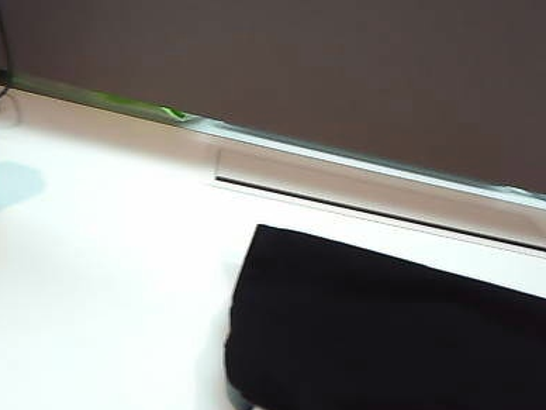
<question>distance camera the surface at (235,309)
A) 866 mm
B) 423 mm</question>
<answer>B</answer>
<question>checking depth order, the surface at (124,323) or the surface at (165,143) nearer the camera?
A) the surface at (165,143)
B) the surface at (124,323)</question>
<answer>B</answer>
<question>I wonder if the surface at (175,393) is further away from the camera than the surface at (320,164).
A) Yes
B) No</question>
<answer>B</answer>
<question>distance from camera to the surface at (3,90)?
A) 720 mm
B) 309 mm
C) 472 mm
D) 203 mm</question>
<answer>A</answer>
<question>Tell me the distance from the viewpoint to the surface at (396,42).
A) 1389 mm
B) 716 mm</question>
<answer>B</answer>
